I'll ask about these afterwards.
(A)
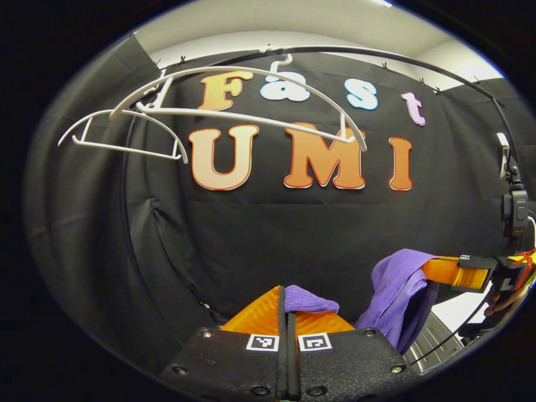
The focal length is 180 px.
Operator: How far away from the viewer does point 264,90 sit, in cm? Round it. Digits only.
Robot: 67
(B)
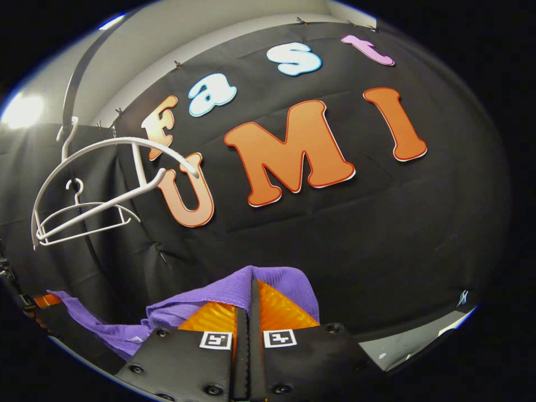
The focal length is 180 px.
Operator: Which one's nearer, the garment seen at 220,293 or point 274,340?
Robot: point 274,340
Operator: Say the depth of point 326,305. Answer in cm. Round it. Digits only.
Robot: 64
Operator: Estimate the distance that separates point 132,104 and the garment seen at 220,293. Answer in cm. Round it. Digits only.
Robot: 132
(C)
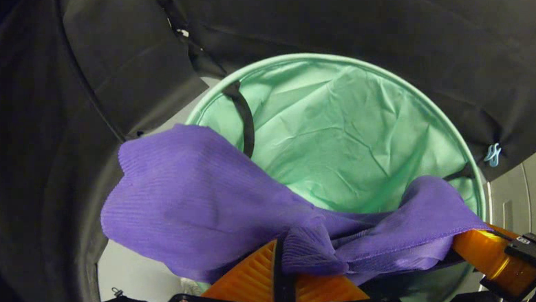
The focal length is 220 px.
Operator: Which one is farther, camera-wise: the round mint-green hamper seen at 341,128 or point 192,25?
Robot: point 192,25
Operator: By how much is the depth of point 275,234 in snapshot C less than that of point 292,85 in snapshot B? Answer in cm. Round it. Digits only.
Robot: 40
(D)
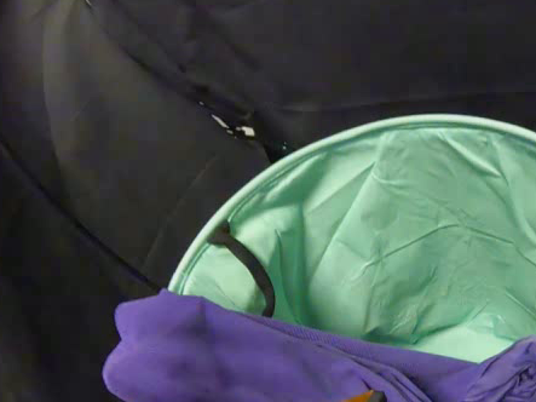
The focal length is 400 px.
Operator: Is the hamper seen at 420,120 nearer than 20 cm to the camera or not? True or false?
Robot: False
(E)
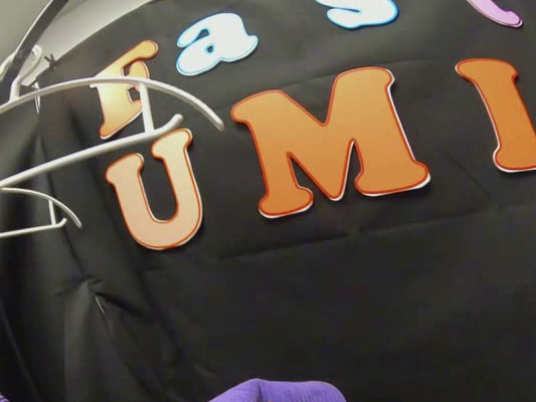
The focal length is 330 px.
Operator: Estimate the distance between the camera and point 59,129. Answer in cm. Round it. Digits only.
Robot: 98
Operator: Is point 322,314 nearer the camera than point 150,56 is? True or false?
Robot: True
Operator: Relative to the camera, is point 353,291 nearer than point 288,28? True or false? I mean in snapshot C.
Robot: True
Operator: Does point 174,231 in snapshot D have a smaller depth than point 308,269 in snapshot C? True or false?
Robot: False
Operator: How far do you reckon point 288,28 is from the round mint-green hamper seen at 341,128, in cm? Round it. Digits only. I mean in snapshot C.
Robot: 44
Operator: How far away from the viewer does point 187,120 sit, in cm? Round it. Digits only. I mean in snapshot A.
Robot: 71
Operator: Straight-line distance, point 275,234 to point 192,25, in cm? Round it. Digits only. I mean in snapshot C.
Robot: 79
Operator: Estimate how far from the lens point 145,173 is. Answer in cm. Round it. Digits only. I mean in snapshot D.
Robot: 89
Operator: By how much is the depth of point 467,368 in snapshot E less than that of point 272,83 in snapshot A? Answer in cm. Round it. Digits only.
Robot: 9
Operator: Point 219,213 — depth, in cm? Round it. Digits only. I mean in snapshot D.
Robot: 36
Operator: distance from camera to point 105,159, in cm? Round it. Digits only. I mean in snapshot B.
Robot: 72
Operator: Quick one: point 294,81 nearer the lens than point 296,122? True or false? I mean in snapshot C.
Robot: True
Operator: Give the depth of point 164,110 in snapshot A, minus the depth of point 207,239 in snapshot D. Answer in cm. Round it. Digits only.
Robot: -21
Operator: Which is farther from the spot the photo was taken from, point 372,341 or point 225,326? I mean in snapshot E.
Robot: point 225,326
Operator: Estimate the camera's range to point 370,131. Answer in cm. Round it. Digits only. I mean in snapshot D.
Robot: 34
